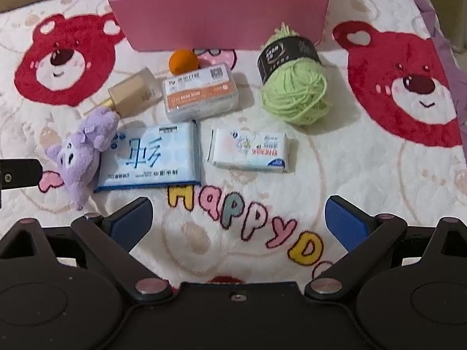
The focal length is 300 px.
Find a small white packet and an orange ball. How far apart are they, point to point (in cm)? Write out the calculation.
Small white packet: at (251, 150), depth: about 30.9 cm
Orange ball: at (183, 61), depth: about 34.3 cm
Gap across the image: about 13.2 cm
Depth gap = 34.3 - 30.9 = 3.4 cm
Total distance = sqrt(gap across the image^2 + depth gap^2) = sqrt(13.2^2 + 3.4^2) = 13.6 cm
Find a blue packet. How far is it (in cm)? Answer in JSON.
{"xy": [152, 158], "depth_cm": 30.2}
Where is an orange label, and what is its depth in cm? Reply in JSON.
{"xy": [200, 93], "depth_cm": 32.7}
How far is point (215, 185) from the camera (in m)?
0.300
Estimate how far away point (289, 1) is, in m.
0.318
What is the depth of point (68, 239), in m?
0.074
